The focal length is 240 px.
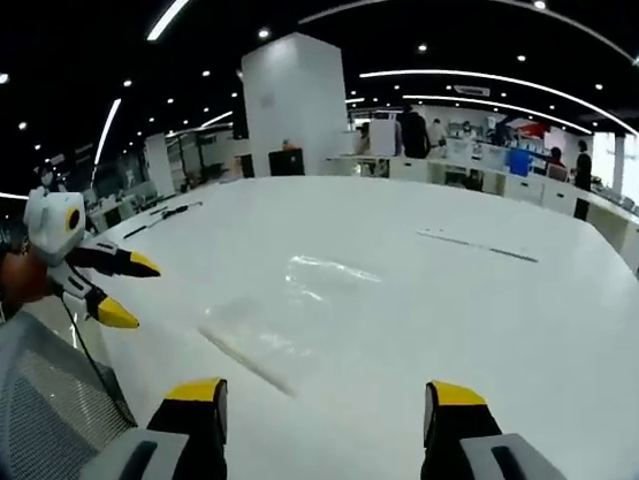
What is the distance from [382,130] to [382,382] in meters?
2.465

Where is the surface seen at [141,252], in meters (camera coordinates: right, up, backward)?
(-0.529, -0.023, -0.581)

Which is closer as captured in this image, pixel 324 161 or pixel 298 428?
pixel 298 428

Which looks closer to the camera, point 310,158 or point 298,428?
point 298,428

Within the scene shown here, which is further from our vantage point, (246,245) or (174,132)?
(174,132)

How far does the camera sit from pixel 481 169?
1.862m

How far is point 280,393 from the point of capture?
0.644 ft

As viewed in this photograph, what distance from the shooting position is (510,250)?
1.311 ft

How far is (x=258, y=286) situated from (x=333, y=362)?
191 mm

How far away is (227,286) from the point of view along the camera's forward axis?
38.0 centimetres

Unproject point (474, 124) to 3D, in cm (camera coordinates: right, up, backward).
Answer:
(395.2, 310.9, -485.5)

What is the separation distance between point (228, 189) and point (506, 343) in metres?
1.381

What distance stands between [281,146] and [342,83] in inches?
52.25

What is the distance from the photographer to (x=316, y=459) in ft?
0.431

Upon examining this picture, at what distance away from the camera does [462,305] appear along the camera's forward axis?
0.917ft

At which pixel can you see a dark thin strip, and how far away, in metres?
(479, 246), 0.427 metres

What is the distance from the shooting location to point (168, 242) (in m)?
0.625

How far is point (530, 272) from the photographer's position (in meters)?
0.321
